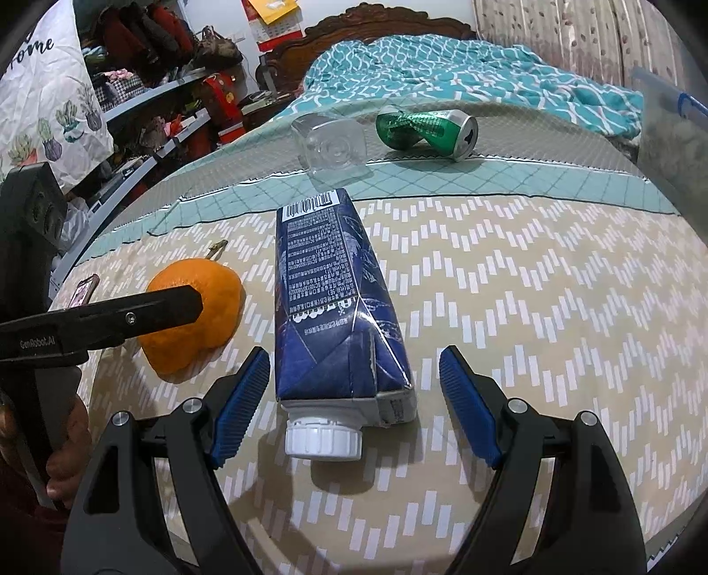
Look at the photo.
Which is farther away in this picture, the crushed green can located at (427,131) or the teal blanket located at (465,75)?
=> the teal blanket
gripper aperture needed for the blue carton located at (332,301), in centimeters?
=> 4.5 centimeters
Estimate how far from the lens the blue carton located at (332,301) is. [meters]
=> 0.099 meters
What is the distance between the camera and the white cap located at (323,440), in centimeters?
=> 8.0 centimeters
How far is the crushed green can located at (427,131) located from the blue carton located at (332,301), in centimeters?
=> 22.7 centimeters
